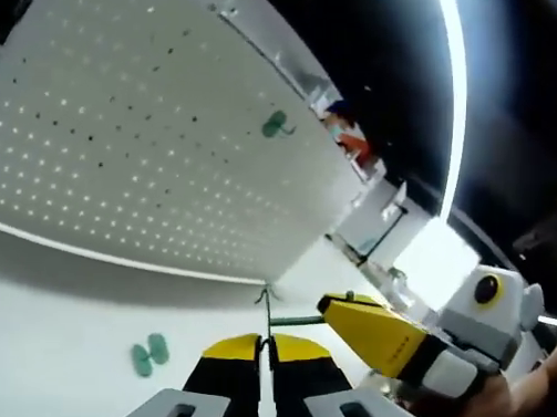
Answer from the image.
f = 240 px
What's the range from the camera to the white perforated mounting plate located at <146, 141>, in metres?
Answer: 0.24
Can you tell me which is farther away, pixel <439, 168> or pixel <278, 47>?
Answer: pixel <439, 168>
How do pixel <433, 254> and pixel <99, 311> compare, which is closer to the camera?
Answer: pixel <99, 311>
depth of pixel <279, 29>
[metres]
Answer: 2.34
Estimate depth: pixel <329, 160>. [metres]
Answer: 0.45
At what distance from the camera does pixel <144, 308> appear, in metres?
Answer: 0.29
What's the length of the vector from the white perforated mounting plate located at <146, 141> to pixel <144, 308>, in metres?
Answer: 0.24
